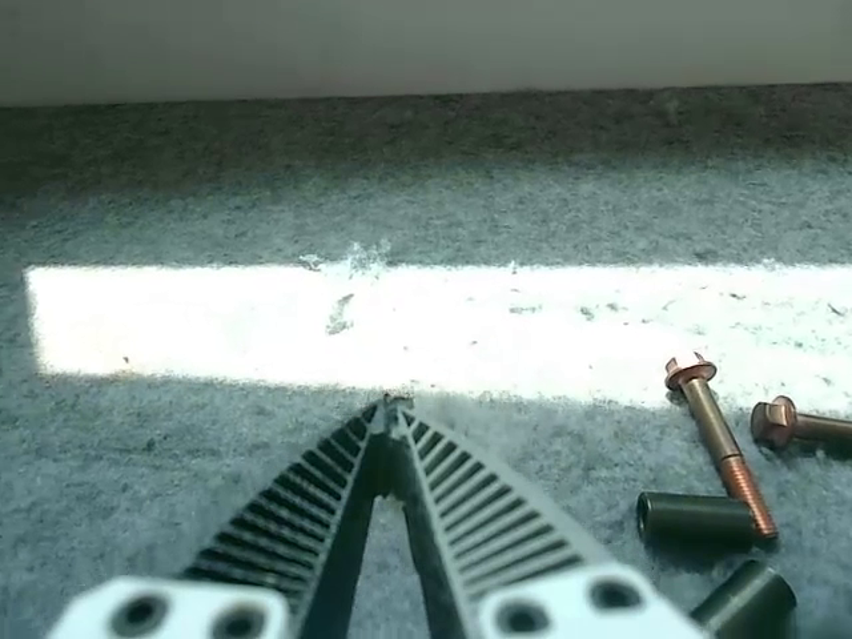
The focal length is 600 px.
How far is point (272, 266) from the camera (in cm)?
31.8
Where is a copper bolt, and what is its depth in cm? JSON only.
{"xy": [687, 373], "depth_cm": 24.0}
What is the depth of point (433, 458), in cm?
10.9
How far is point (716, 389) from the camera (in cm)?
25.0
